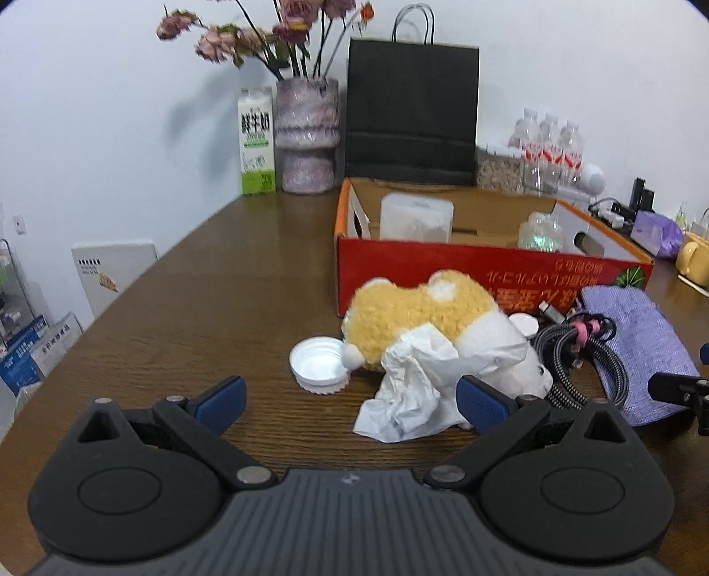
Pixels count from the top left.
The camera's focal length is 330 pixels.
depth reading for the spot at (256, 442): 17.0 centimetres
distance camera to the spot at (354, 68): 51.6 centimetres
estimated depth of the spot at (518, 359): 14.6 centimetres
